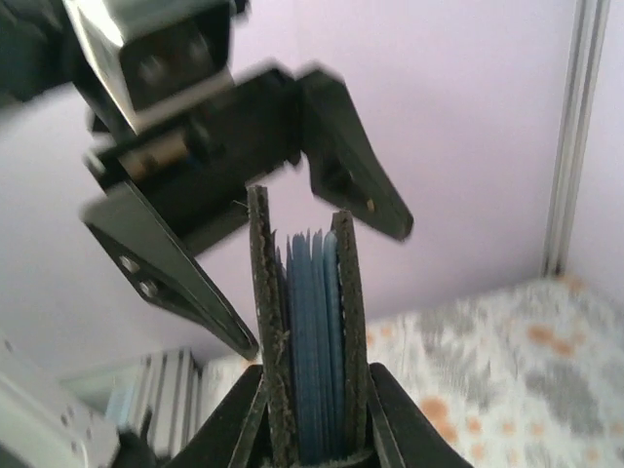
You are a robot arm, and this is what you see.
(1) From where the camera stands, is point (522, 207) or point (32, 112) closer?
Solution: point (32, 112)
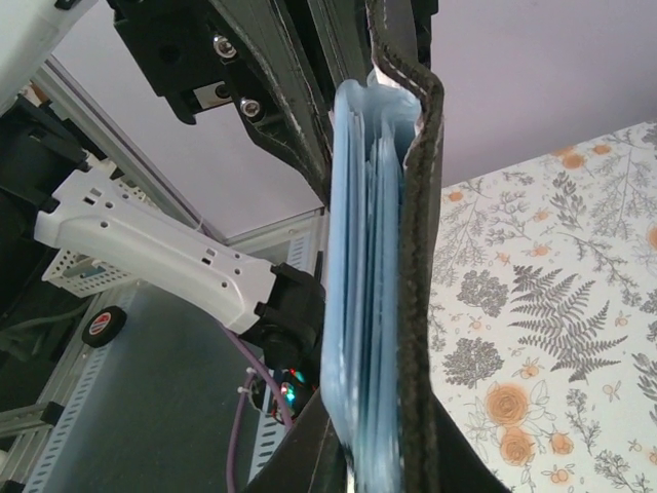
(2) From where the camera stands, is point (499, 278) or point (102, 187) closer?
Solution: point (102, 187)
